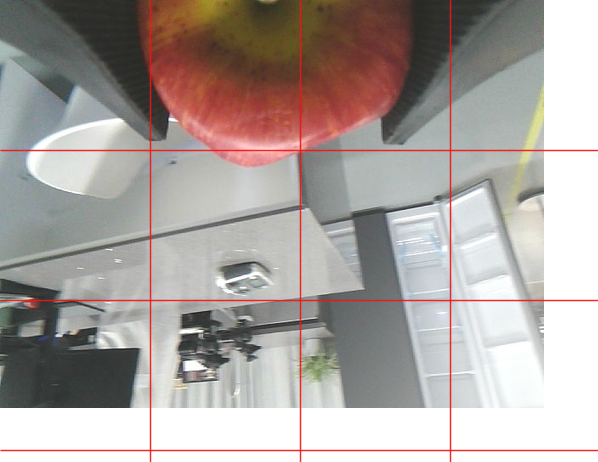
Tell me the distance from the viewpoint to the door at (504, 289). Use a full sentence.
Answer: The picture puts the door at (504, 289) at a depth of 2.49 m.
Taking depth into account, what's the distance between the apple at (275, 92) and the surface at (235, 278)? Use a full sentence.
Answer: The actual distance between the apple at (275, 92) and the surface at (235, 278) is close to 1.22 m.
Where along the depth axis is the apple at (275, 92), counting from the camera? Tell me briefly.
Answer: The depth of the apple at (275, 92) is 0.09 m.
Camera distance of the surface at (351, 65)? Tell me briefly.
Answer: The surface at (351, 65) sits 0.09 m from the camera.
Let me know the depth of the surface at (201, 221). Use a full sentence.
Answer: Seen from the camera, the surface at (201, 221) lies at a depth of 1.05 m.
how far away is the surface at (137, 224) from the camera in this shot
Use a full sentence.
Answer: Looking through the camera, the surface at (137, 224) is about 1.41 m away.
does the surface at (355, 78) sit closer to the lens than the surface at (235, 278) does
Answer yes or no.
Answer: yes
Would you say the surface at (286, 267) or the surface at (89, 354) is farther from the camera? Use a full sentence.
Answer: For the surface at (286, 267) versus the surface at (89, 354), the deeper object is the surface at (89, 354).
